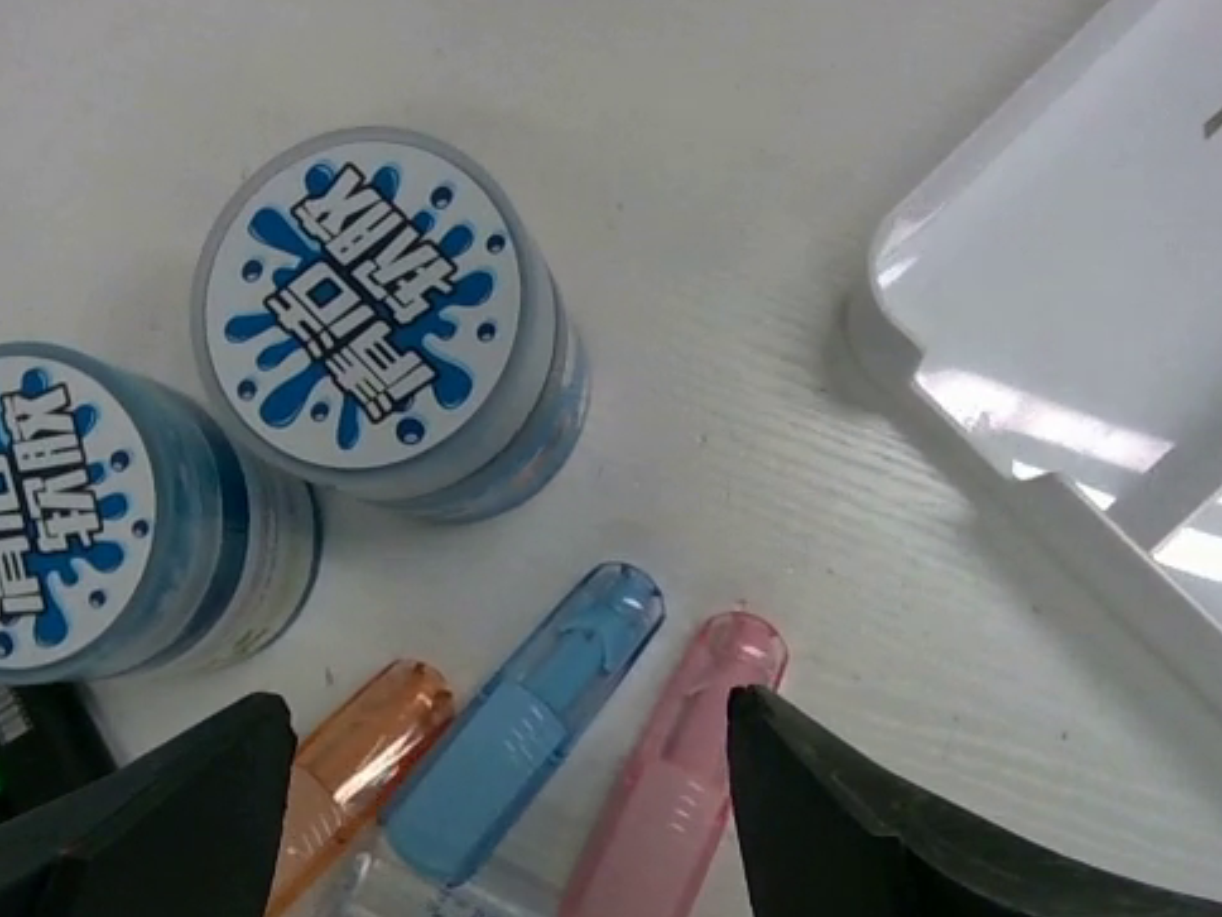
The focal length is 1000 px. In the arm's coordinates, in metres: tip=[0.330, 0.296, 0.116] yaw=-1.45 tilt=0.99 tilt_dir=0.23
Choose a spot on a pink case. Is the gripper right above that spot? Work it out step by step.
Pink case: pixel (657, 832)
Going straight down, the gripper lands at: (576, 703)
Error right in the image ≈ 0.018 m
Error up in the image ≈ -0.027 m
Image right, in the arm's axes = (cos(yaw), sin(yaw)) = (cos(-1.45), sin(-1.45)) = (0.121, -0.993)
Image up, in the arm's axes = (-sin(yaw), cos(yaw)) = (0.993, 0.121)
Move = error right × image right + error up × image up = 0.018 × (0.121, -0.993) + (-0.027) × (0.993, 0.121) = (-0.025, -0.021) m
Target = tip + move = (0.330, 0.296) + (-0.025, -0.021) = (0.305, 0.275) m
Length of the move = √((-0.025)² + (-0.021)²) = 0.033 m
Lined up (within 0.02 m)? 0.033 ≥ 0.02, so no
